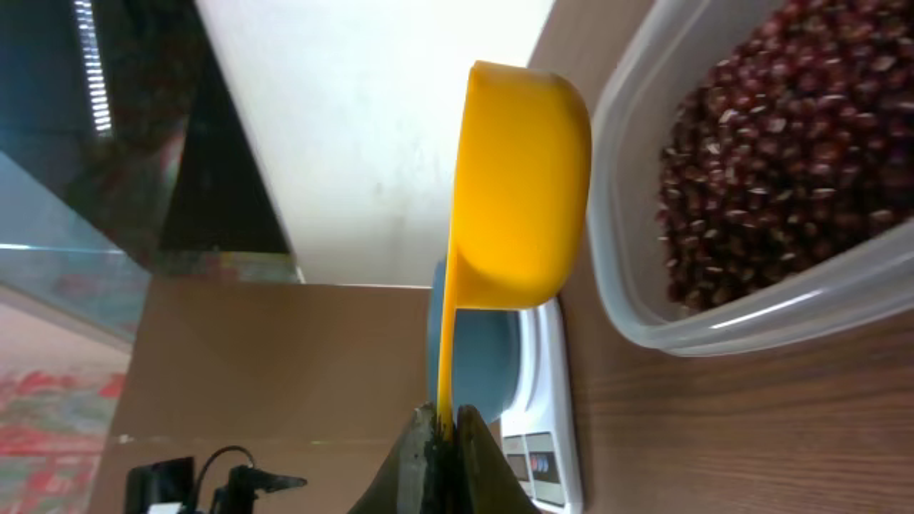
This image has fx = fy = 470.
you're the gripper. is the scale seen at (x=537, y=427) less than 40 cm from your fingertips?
yes
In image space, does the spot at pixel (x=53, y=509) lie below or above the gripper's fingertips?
below
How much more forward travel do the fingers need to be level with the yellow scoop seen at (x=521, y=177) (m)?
0.031
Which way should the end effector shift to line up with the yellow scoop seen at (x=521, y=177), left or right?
right
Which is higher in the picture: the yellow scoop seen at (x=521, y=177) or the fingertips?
the yellow scoop seen at (x=521, y=177)
